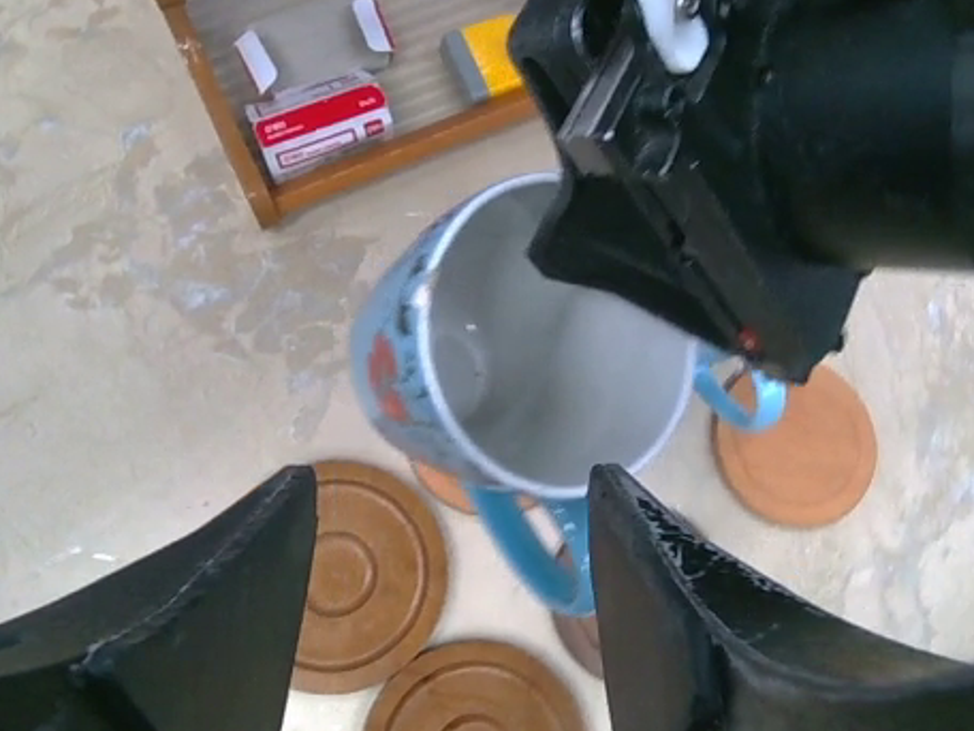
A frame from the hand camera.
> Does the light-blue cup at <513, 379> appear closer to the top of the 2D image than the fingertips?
Yes.
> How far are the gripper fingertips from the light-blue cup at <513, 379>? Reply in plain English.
12 cm.
